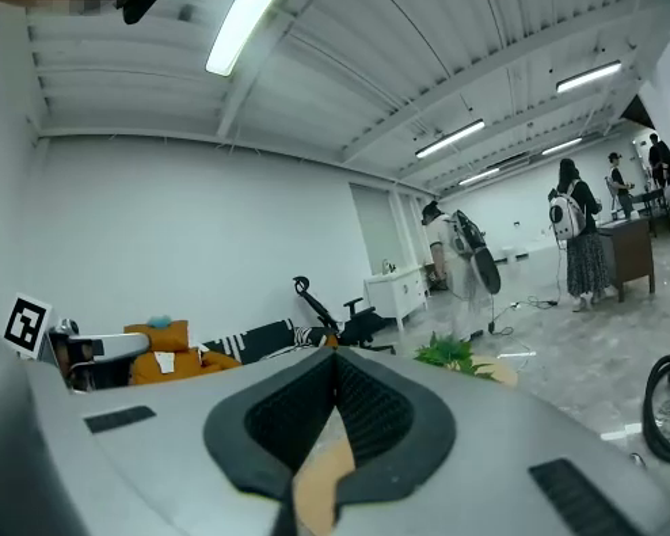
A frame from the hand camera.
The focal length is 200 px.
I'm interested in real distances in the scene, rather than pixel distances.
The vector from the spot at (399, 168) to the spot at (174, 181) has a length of 4.10 m.
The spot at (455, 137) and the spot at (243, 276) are 3.35 m apart.
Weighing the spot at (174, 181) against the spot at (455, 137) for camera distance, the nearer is the spot at (174, 181).
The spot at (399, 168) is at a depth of 4.04 m.
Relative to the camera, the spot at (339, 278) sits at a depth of 2.79 m.
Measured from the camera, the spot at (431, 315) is 3.00 m away.
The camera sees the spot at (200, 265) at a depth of 1.70 m.
